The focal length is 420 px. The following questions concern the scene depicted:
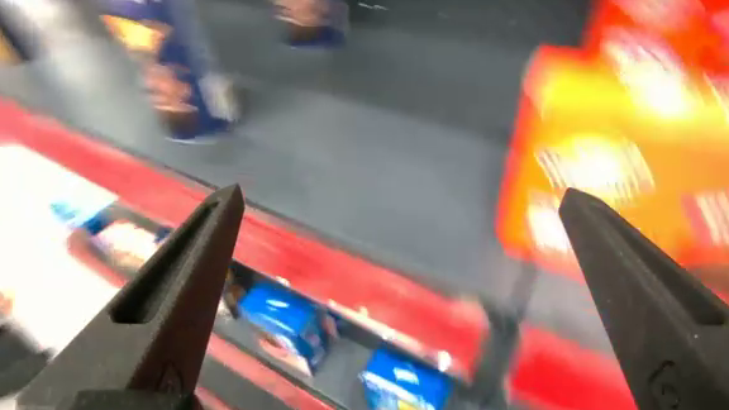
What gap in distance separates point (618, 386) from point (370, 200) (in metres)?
0.175

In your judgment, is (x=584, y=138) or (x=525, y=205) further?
(x=525, y=205)

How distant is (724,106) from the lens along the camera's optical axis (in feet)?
0.497

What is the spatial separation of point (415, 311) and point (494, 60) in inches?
10.45

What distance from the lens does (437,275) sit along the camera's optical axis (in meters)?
0.238

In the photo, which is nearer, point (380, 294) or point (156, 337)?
point (156, 337)

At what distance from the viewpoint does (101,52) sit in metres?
0.500

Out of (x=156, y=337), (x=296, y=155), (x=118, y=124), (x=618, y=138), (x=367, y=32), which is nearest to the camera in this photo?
(x=156, y=337)

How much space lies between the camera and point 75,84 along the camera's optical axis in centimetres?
45.1

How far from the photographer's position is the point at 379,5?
19.42 inches

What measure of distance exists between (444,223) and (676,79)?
0.140 m

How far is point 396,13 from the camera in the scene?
1.572ft

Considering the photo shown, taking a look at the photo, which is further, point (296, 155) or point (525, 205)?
point (296, 155)

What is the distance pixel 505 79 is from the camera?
0.368 metres

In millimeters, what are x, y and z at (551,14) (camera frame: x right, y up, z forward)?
(195, 199, 427)

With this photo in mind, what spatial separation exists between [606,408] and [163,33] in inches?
13.43

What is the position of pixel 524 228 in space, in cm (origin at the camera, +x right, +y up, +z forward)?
(9.1, -1.3, 23.1)

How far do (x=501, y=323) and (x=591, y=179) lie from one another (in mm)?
90

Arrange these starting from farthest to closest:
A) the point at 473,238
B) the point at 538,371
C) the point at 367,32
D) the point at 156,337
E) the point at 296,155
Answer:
1. the point at 367,32
2. the point at 296,155
3. the point at 473,238
4. the point at 538,371
5. the point at 156,337

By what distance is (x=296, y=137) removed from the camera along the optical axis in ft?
1.131

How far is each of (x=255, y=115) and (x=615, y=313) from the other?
338 mm

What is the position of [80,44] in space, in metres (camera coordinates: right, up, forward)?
(-0.354, 0.200, 0.526)

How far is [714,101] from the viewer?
0.502 feet
